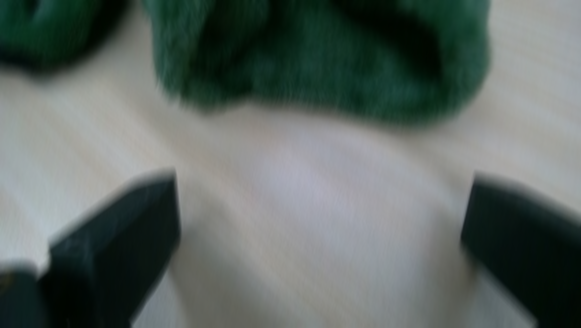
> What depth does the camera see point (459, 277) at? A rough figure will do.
9 centimetres
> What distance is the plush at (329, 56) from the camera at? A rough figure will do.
12 centimetres
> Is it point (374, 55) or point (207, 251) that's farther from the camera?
point (374, 55)
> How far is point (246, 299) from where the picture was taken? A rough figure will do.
9 centimetres
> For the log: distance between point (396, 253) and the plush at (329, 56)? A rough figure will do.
8 centimetres
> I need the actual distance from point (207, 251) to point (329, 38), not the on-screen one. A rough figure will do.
10 centimetres
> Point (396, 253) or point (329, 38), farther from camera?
point (329, 38)
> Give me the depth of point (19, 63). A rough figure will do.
12 centimetres
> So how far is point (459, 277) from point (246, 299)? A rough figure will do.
7 centimetres
